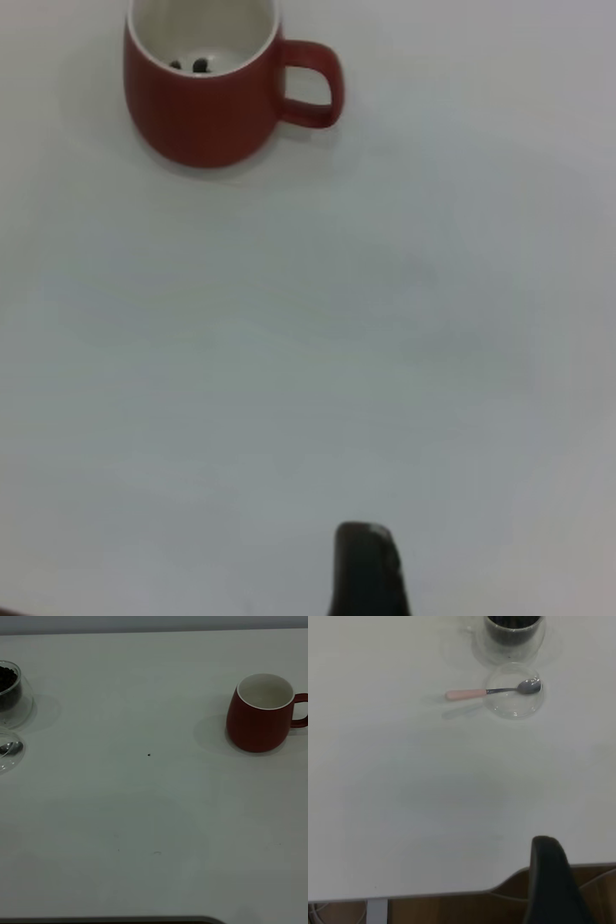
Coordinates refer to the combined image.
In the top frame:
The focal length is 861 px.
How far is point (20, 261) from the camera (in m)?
0.492
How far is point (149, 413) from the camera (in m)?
0.466
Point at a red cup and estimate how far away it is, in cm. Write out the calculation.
Pixel: (205, 85)
Edges: (124, 84), (343, 84)
Apparent size = 343 - 124 = 219 px
Actual size: about 12.3 cm
Depth = focal length * actual size / apparent size = 861 * 12.3 / 219 = 48.4 cm
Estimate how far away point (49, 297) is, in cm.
48.6
